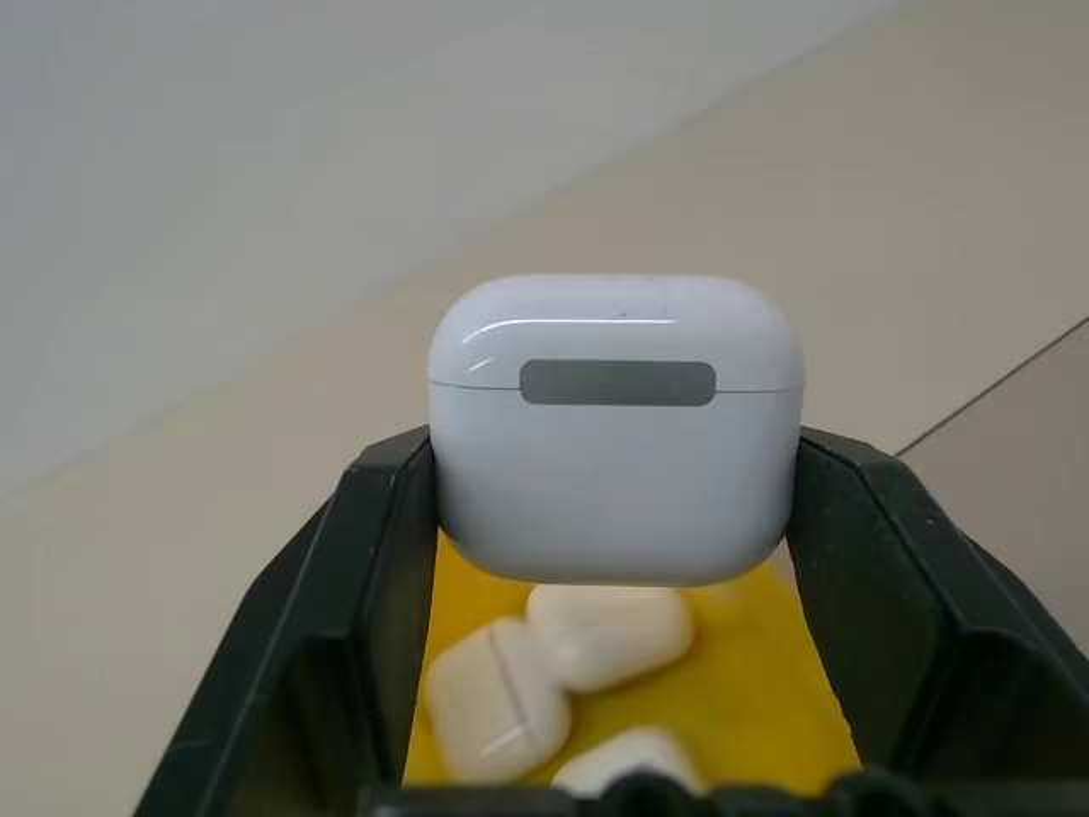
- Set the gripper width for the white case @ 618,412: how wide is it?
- 0.047 m
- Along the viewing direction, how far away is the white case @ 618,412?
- 0.083 m
